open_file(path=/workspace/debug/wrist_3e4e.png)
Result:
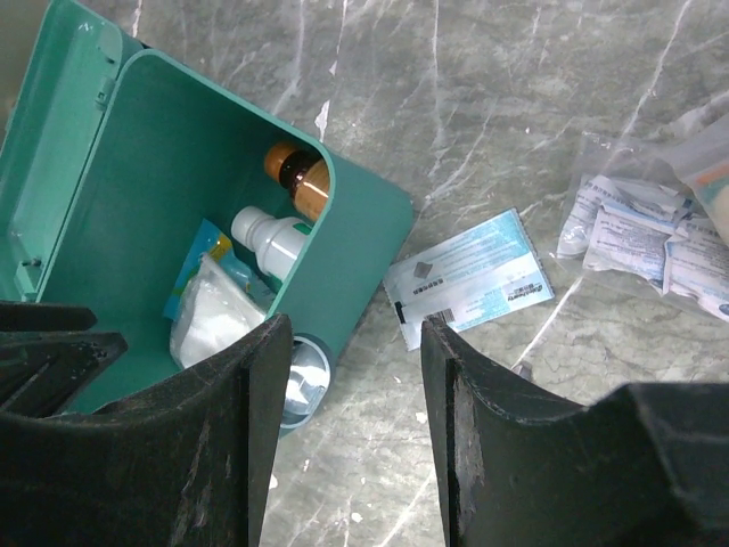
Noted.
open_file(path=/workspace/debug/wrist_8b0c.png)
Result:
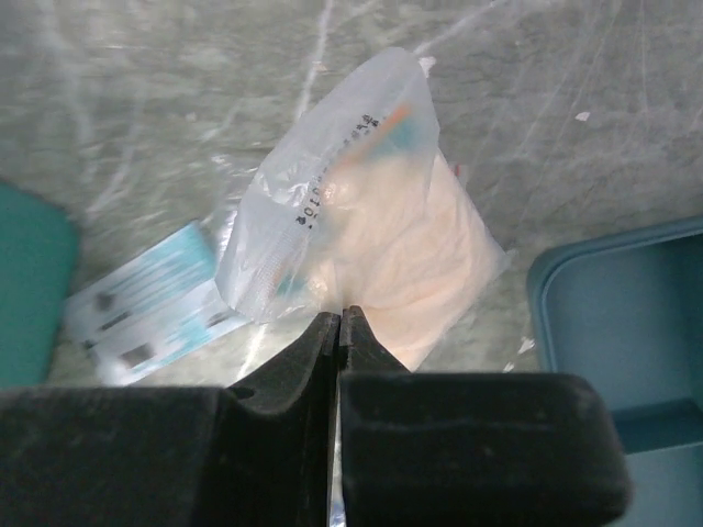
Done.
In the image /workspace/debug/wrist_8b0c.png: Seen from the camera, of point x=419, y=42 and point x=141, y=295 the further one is point x=141, y=295.
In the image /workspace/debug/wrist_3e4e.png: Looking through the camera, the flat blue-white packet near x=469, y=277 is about 11 inches away.
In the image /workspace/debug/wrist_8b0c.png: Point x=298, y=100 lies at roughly 8 inches from the camera.
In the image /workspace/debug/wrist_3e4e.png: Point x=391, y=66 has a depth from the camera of 12 inches.
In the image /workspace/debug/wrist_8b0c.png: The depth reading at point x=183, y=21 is 8 inches.
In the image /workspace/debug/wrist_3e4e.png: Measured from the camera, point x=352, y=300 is 11 inches away.
